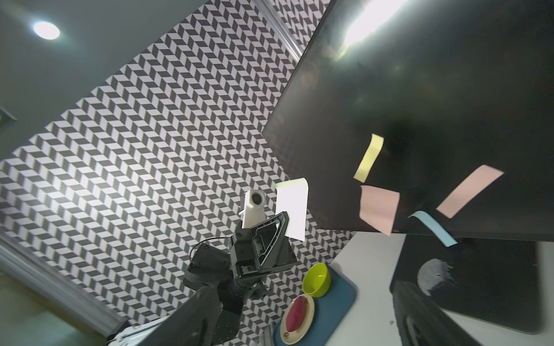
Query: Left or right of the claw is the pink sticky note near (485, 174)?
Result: Right for the pink sticky note near (485, 174).
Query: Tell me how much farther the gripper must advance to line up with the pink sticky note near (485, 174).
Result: 5.1 inches or so.
